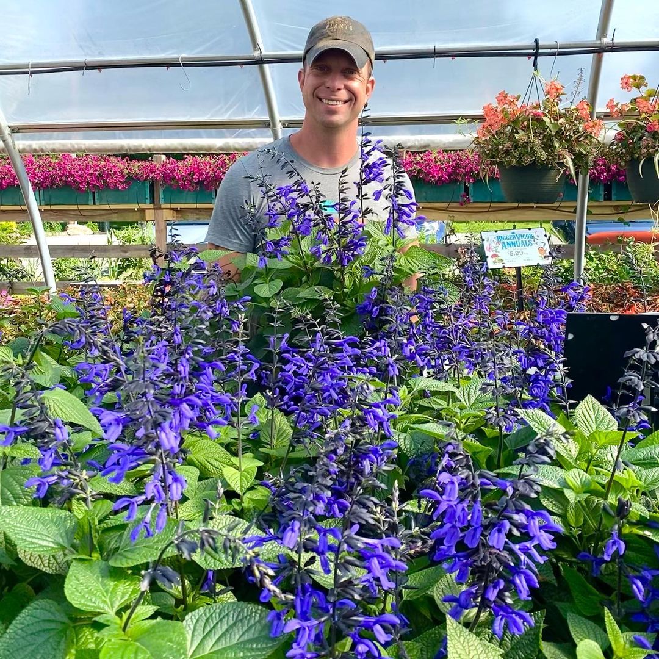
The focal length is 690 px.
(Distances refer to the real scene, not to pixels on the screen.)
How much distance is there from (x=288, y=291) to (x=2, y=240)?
11457 millimetres

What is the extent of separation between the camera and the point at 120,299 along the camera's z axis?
5.44 metres

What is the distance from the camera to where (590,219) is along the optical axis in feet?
26.3

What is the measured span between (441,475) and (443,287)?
1493 mm

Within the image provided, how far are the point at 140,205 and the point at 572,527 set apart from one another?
29.9 feet

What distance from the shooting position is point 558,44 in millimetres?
5859

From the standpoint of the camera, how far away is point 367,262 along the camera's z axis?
2240mm

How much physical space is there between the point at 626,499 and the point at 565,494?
0.13m

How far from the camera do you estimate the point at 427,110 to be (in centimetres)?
700

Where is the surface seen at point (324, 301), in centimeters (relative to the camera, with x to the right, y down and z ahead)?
(-1, -9, 225)

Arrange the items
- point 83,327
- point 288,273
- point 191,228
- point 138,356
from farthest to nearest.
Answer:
1. point 191,228
2. point 288,273
3. point 83,327
4. point 138,356

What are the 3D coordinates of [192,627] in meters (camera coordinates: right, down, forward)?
(-0.20, 0.44, 1.01)

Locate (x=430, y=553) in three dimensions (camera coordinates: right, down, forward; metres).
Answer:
(0.19, 0.43, 1.33)

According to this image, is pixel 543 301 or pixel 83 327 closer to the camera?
pixel 83 327

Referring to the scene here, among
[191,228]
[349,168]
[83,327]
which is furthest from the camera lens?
[191,228]

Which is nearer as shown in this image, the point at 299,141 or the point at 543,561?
the point at 543,561

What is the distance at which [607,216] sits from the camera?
25.0ft

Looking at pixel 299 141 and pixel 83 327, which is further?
pixel 299 141

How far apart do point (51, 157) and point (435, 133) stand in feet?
21.3

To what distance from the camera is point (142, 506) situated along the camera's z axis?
1.19 metres

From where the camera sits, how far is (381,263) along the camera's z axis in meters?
2.22

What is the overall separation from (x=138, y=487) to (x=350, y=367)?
625mm

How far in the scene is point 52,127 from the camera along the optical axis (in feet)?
24.8
